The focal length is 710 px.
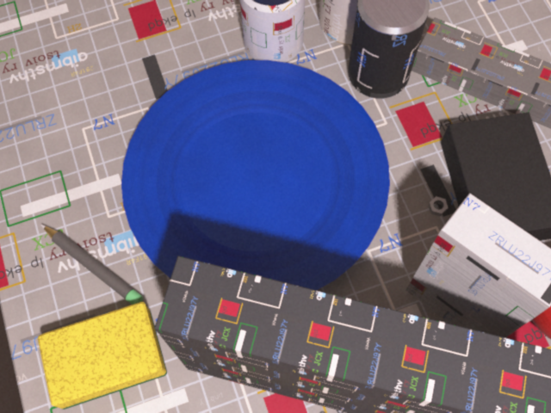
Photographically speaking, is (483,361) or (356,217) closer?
(483,361)

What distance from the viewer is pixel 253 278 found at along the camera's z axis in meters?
0.50

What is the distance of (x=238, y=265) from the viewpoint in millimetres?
677

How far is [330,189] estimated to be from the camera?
71.1cm

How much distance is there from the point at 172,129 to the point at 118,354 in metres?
0.24

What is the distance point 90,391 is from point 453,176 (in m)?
0.40

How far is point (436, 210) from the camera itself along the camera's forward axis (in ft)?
2.28

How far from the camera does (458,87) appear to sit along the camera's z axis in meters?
0.75

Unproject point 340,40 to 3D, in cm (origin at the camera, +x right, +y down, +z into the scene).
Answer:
(7.1, -18.1, 77.3)

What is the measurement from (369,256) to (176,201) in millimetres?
200

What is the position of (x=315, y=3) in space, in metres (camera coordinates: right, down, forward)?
(0.045, -0.231, 0.802)

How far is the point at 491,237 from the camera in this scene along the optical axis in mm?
516

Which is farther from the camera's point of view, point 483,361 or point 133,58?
point 133,58

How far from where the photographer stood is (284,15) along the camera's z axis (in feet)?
2.26

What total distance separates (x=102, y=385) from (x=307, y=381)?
7.82 inches

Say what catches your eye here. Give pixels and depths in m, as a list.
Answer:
- box (358, 350): 0.477 m
- marker (94, 266): 0.675 m
- nut (438, 201): 0.704 m

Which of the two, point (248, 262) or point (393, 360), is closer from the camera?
point (393, 360)

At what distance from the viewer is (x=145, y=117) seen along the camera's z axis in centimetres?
73.0
